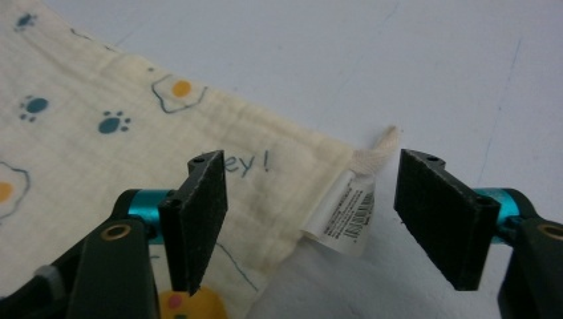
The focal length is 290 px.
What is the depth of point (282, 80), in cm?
15.2
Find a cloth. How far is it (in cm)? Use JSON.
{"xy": [108, 121], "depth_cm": 14.4}
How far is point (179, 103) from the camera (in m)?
0.15
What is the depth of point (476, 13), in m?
0.17
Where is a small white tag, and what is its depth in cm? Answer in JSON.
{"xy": [336, 226], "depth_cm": 10.9}
